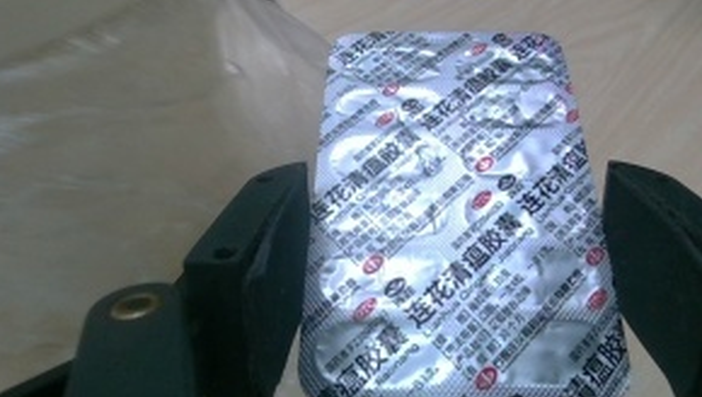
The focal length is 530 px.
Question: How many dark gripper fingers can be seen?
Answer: There are two dark gripper fingers.

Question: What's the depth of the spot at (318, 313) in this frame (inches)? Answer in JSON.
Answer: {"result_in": 3.6}

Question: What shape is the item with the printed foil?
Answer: rectangle with rounded corners

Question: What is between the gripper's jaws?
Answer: a silver foil blister pack

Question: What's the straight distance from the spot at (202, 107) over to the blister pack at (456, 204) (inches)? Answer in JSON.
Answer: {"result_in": 3.9}

